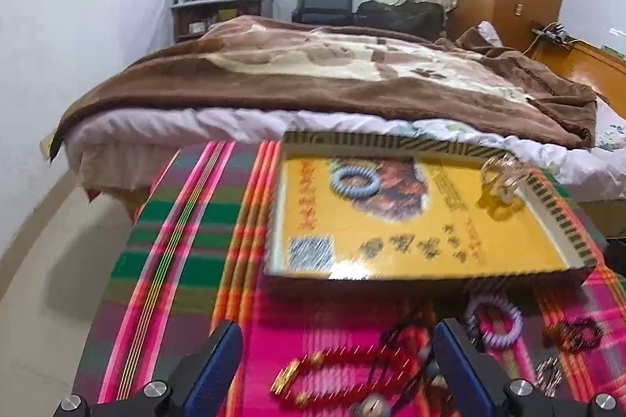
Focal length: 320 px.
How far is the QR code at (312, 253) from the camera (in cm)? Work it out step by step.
True size ≈ 3.9 cm
Endpoints: (288, 253), (333, 253)
Apparent size = 333 - 288 = 45 px
Depth = focal length * true size / apparent size = 320 * 3.9 / 45 = 27.7 cm
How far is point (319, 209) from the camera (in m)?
0.319
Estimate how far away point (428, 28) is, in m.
2.038
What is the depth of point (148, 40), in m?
1.520
